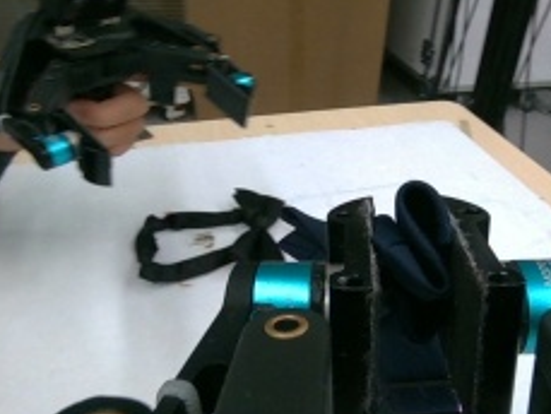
**Question:** How far away from the viewer does the point at (x=494, y=357) sit? (in inches) Round it. Return JSON.
**Answer:** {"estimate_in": 3}

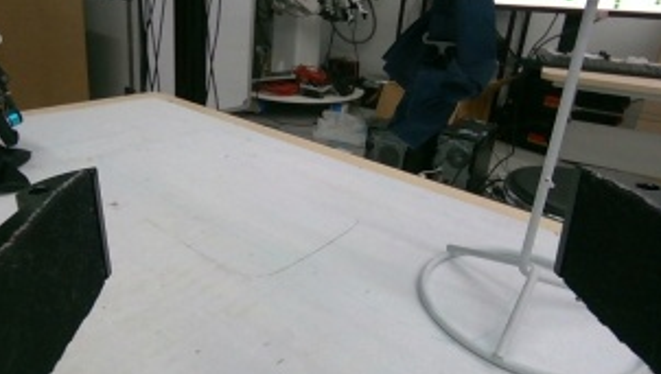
**Question:** How far away from the viewer does the point at (x=134, y=110) sit? (in inches) Round it. Return JSON.
**Answer:** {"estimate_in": 26}

